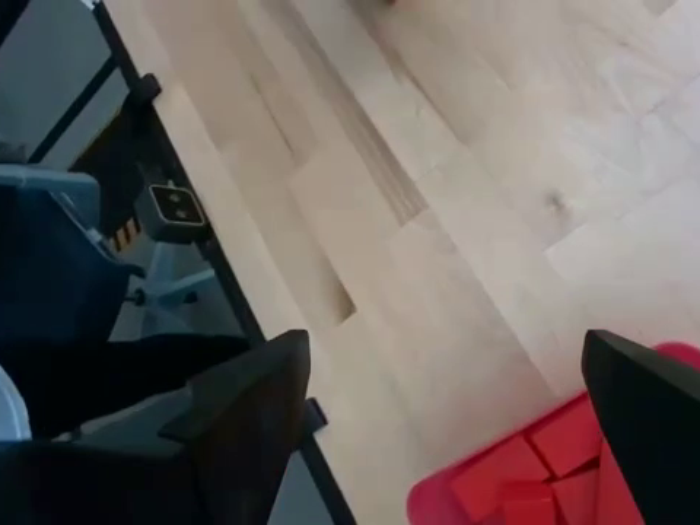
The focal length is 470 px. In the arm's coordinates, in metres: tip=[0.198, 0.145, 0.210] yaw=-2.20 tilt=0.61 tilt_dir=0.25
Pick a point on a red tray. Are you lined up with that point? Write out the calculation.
Red tray: pixel (518, 474)
Spot straight below the gripper: (580, 299)
Error right in the picture ≈ -0.026 m
Error up in the picture ≈ -0.097 m
Picture right, in the arm's axes = (cos(yaw), sin(yaw)) = (cos(-2.20), sin(-2.20)) = (-0.589, -0.808)
Picture up, in the arm's axes = (-sin(yaw), cos(yaw)) = (0.808, -0.589)
Move = error right * picture right + error up * picture up = -0.026 * (-0.589, -0.808) + (-0.097) * (0.808, -0.589) = (-0.063, 0.078) m
Goal = tip + move = (0.198, 0.145) + (-0.063, 0.078) = (0.135, 0.223) m
Length of the move = sqrt((-0.063)^2 + 0.078^2) = 0.100 m
Lined up (within 0.02 m)? 0.100 >= 0.02, so no
